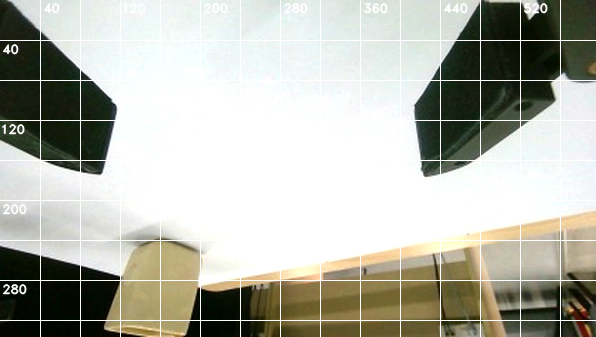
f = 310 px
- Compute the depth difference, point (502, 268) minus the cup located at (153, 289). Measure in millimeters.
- 2104 millimetres
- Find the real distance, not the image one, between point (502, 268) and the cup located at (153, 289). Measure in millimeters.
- 2887 millimetres
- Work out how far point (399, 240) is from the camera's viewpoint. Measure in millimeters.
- 386 millimetres
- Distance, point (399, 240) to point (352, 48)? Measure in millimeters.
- 284 millimetres
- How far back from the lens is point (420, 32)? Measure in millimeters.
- 163 millimetres
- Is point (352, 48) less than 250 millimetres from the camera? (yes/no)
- yes
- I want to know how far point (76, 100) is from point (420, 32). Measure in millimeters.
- 160 millimetres
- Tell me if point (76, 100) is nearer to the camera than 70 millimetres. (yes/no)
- no
